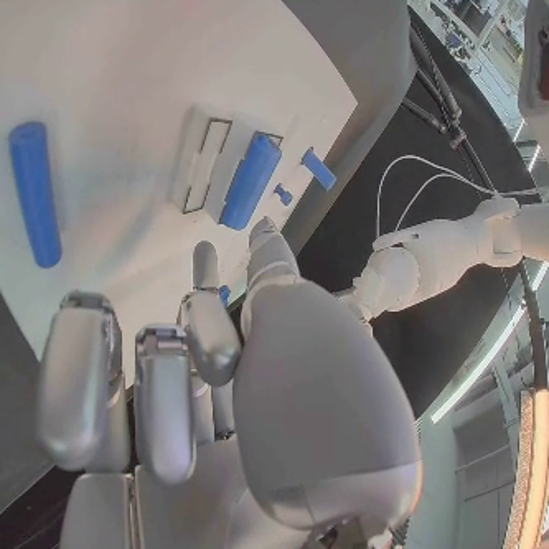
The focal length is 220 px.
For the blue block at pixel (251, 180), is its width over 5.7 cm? no
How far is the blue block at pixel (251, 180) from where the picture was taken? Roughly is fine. about 6 in
